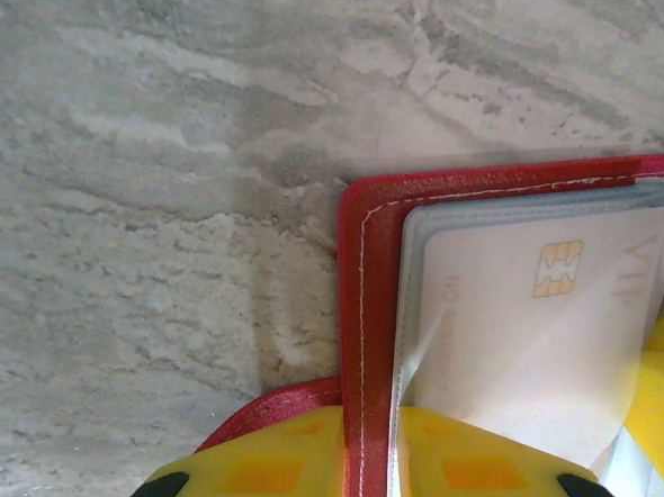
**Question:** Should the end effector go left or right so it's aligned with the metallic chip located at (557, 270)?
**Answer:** right

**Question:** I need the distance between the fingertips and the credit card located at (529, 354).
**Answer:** approximately 3.6 cm

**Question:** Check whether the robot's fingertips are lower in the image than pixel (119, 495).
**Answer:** no

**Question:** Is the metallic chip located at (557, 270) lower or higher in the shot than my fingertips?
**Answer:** higher

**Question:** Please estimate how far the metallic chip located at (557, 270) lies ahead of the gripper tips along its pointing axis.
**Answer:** approximately 0.6 cm

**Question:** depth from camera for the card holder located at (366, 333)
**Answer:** approximately 8.1 cm

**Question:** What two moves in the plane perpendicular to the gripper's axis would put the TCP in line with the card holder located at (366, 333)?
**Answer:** left 0.1 cm; up 2.6 cm

